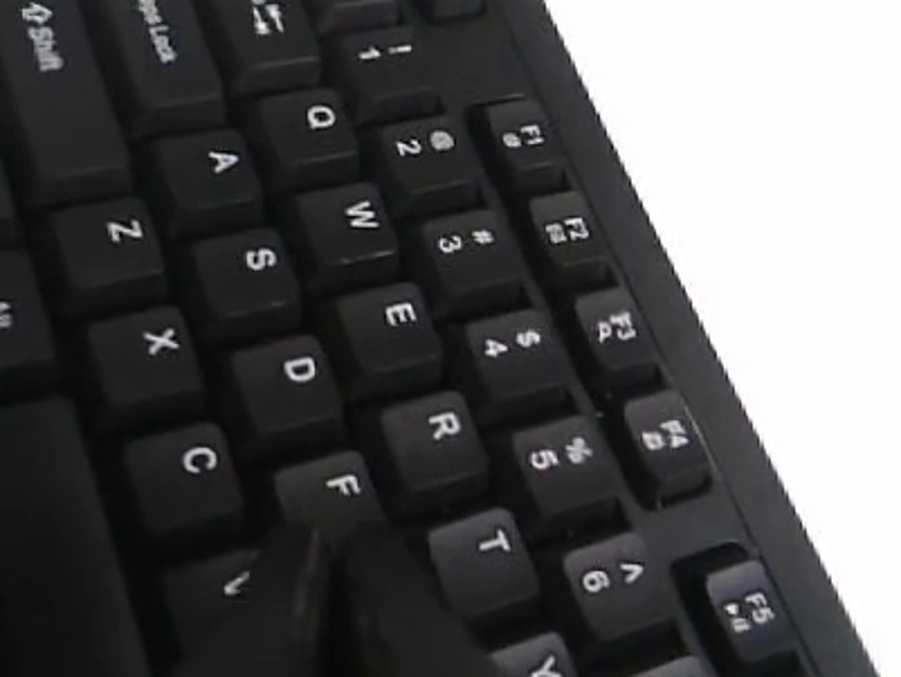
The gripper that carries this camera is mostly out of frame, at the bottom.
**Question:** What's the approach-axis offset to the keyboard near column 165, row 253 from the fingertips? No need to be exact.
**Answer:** about 0.07 metres

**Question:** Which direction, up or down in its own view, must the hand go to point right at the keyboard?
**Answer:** up

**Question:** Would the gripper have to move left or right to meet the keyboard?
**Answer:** left

